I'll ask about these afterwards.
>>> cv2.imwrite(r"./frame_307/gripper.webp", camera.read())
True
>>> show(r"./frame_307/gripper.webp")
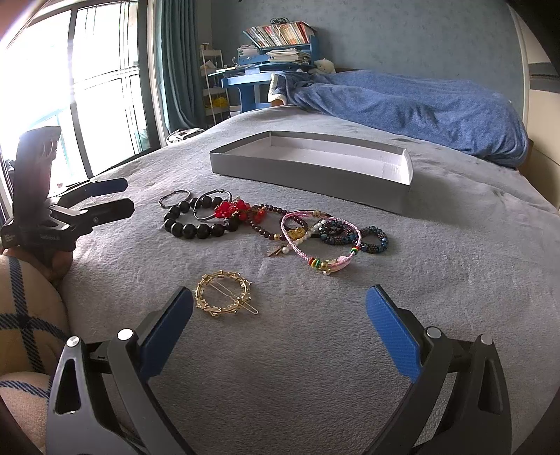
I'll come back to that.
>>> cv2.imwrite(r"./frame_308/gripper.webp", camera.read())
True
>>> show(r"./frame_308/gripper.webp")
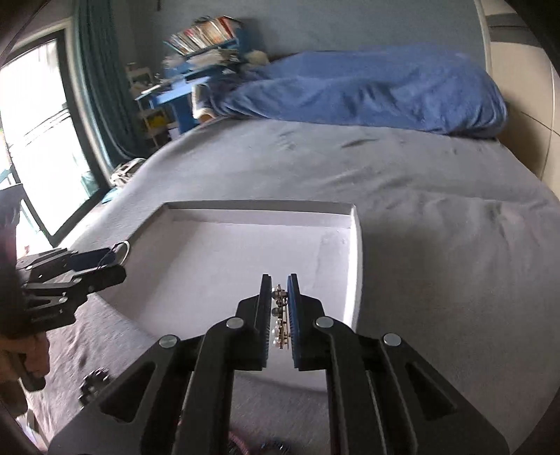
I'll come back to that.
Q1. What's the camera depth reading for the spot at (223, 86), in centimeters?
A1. roughly 87.0 cm

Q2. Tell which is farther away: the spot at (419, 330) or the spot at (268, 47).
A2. the spot at (268, 47)

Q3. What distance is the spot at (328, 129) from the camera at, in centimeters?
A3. roughly 63.4 cm

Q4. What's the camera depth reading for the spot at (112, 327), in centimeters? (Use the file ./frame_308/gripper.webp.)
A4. roughly 18.6 cm

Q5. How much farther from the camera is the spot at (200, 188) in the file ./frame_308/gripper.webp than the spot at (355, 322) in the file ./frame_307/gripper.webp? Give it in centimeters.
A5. 29.7 cm

